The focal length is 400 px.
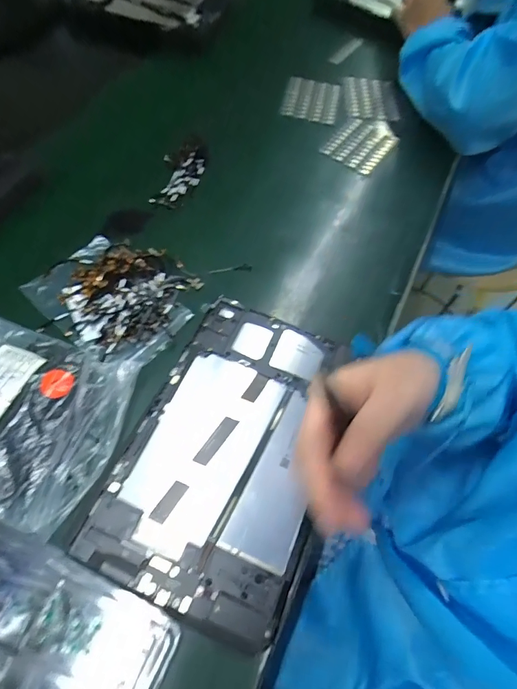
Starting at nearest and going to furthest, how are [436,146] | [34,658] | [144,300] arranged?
1. [34,658]
2. [144,300]
3. [436,146]

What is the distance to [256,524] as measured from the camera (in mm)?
293

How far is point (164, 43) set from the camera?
2.164 feet

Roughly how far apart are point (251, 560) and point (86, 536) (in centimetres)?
11.6

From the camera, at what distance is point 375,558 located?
37.7 cm

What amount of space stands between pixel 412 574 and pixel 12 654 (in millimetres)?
283

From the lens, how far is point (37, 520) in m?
0.291

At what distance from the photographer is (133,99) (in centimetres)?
84.2

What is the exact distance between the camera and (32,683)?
23.6cm

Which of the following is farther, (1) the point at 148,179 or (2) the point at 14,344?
(1) the point at 148,179

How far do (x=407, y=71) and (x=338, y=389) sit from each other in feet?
2.106

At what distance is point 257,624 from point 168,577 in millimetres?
66

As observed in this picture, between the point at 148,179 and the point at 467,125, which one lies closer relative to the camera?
the point at 467,125

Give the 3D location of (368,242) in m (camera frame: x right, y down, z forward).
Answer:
(0.127, -0.118, 0.462)

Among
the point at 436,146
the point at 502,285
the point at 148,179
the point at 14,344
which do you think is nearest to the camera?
the point at 14,344

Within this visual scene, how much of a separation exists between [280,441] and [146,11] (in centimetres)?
73.9

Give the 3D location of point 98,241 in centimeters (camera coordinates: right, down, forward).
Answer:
(-17.3, -11.2, 43.2)

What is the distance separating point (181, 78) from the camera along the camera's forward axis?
2.358 ft

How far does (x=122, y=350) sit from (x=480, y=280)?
2.517 feet

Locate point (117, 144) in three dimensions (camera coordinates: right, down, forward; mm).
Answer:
(-350, -497, 994)

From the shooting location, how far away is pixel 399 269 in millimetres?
454

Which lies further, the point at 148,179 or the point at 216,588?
the point at 148,179

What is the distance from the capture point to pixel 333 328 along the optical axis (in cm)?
42.2
